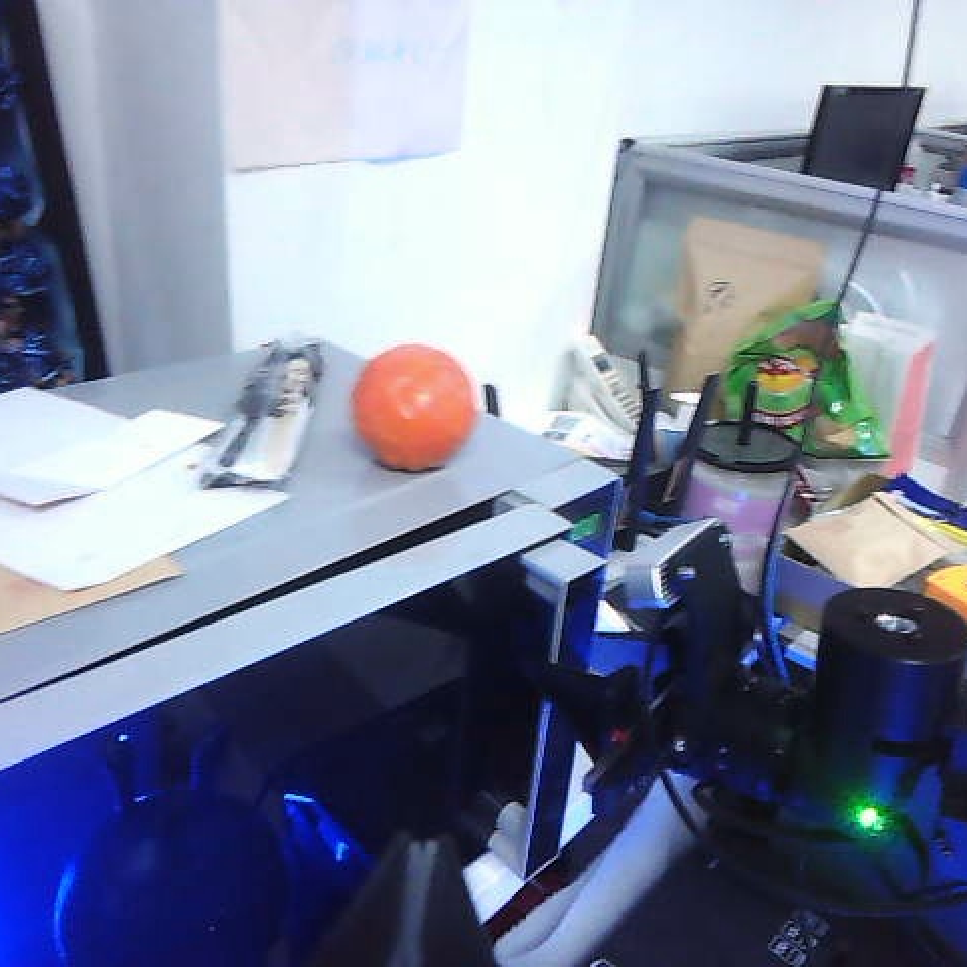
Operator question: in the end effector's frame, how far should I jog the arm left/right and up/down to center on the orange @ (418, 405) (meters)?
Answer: left 0.047 m, down 0.132 m
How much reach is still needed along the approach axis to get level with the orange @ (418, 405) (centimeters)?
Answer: approx. 41.0 cm
